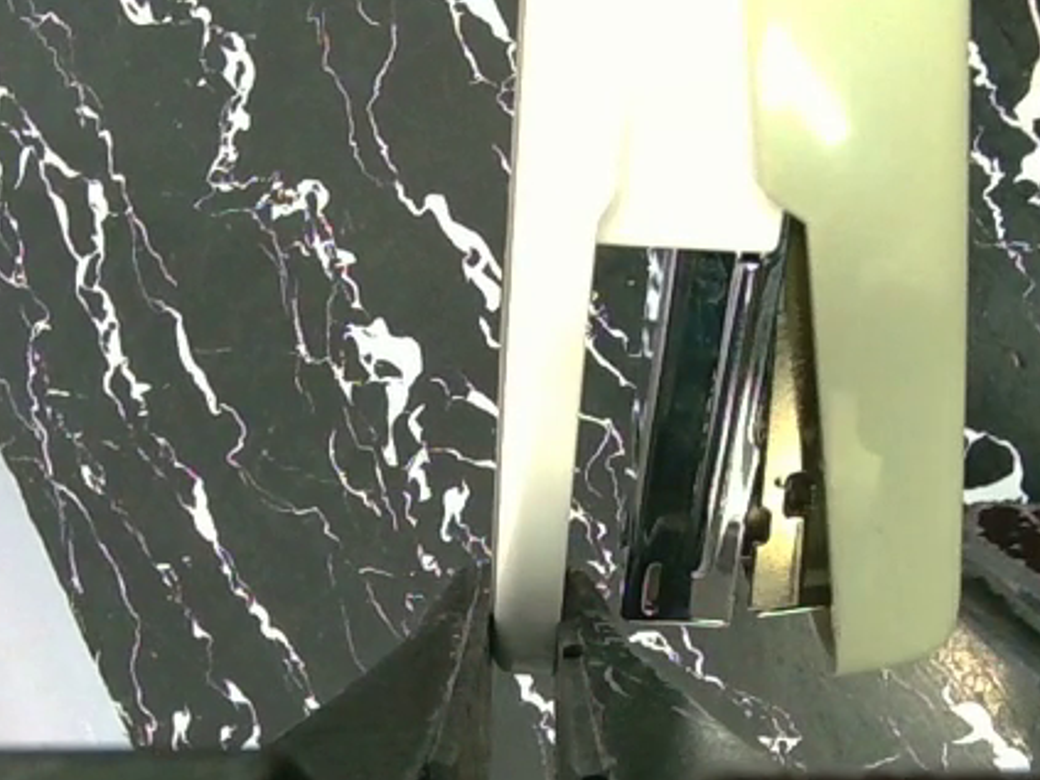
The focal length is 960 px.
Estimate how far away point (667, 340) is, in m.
0.108
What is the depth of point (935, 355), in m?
0.100
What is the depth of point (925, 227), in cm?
9.4
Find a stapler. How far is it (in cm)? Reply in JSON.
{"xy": [741, 102], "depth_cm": 9.1}
